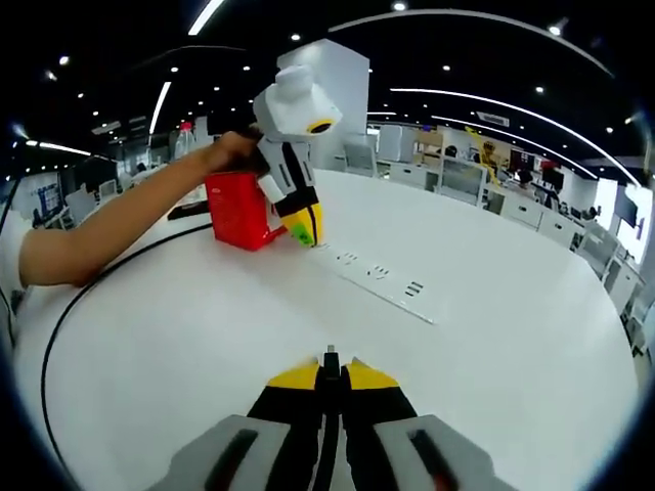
What's the camera-distance offset of the spot at pixel (338, 134) beyond the spot at pixel (443, 342)?
Around 235.5 cm.
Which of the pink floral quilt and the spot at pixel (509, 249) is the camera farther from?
I can't see the pink floral quilt here.
The strip at (381, 274) or the spot at pixel (182, 154), farther from camera?
The spot at pixel (182, 154).
Does the photo show a red box?
Yes.
